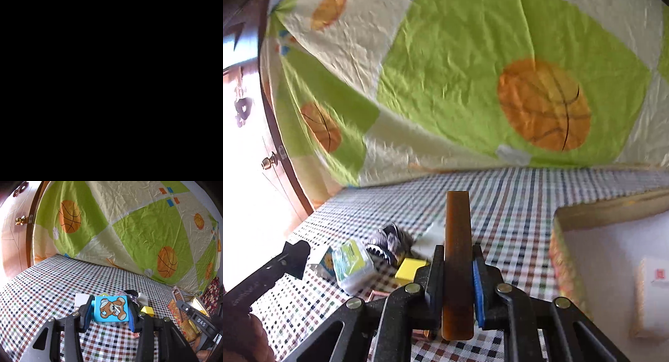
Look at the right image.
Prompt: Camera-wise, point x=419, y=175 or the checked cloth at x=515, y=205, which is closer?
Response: checked cloth at x=515, y=205

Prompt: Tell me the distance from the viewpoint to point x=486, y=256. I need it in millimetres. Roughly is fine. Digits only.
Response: 203

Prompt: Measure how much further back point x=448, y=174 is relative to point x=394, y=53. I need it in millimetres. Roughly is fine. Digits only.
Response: 130

